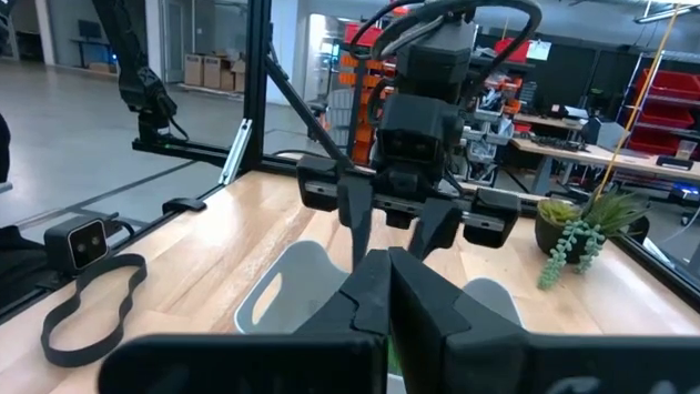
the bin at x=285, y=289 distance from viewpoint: 31 cm
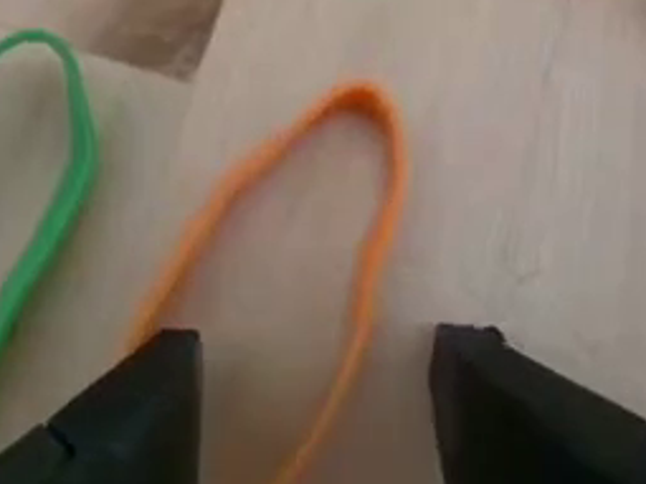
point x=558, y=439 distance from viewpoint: 7 cm
